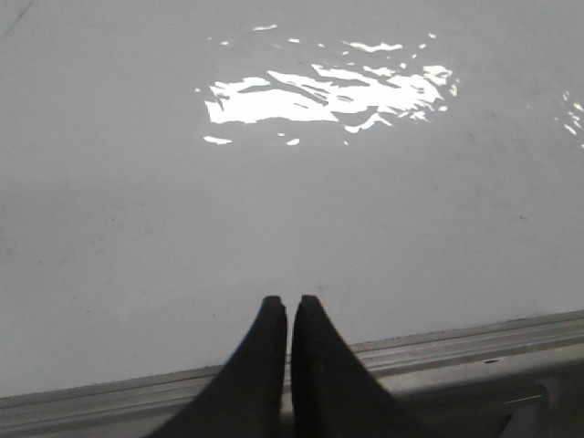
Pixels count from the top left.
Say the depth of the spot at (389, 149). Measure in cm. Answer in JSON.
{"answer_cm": 19.2}
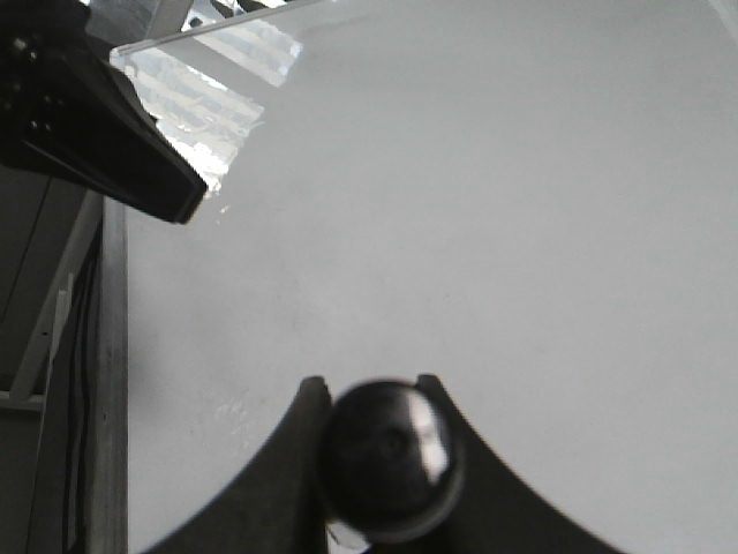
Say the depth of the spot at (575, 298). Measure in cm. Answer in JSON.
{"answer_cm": 34.6}
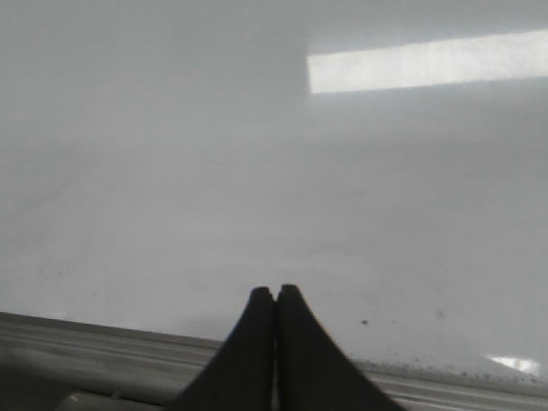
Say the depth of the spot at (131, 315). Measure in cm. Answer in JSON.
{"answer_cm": 16.5}
